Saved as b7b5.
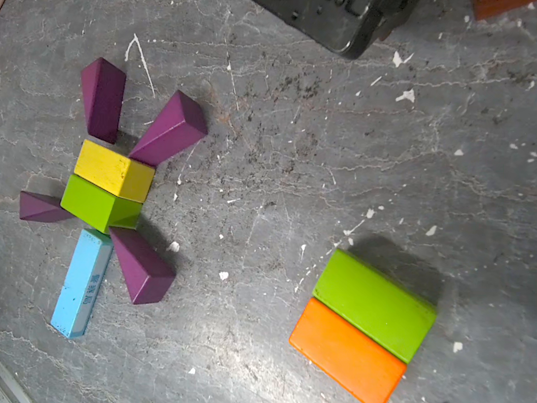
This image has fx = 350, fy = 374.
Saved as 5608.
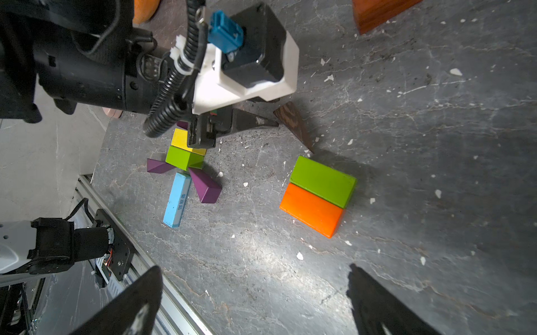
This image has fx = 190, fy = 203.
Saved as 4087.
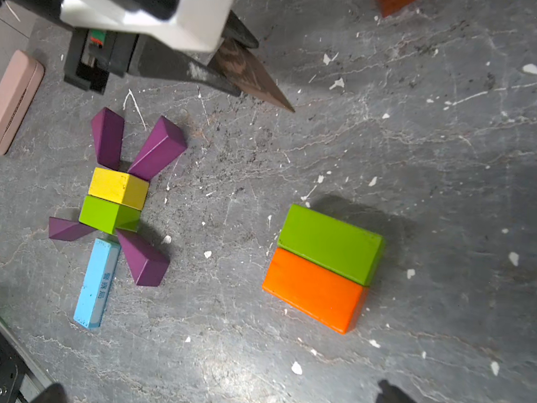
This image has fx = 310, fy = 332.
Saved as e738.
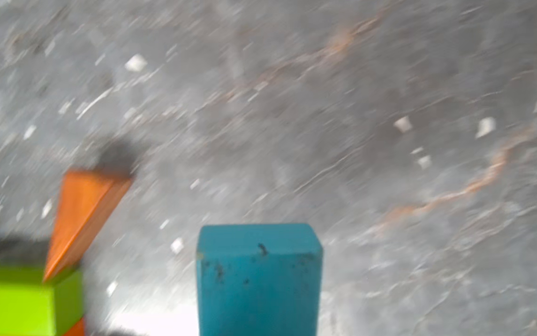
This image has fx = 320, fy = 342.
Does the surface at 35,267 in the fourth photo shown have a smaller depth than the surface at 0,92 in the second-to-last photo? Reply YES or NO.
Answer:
YES
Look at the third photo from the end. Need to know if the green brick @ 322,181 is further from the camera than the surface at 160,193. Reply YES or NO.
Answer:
NO
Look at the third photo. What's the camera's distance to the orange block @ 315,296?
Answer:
about 8.0 inches
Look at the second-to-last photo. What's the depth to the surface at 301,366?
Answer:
about 8.8 inches
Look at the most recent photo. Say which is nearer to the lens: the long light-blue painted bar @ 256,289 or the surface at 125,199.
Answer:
the long light-blue painted bar @ 256,289
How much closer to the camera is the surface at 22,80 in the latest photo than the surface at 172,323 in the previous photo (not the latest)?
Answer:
3.4 inches
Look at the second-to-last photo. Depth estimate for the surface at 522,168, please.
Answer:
about 8.2 inches
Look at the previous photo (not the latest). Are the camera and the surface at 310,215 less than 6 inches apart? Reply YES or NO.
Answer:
NO
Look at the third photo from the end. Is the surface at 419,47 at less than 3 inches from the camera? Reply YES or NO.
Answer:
NO
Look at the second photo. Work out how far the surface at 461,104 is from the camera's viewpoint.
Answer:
about 6.5 inches
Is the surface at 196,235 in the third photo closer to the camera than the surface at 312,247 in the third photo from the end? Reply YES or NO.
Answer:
NO
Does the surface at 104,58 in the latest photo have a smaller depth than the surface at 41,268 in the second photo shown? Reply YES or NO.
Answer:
YES
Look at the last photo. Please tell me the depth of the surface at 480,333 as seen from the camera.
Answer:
about 7.6 inches
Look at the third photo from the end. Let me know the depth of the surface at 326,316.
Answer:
about 7.7 inches
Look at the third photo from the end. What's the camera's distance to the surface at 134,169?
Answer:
about 17.3 inches
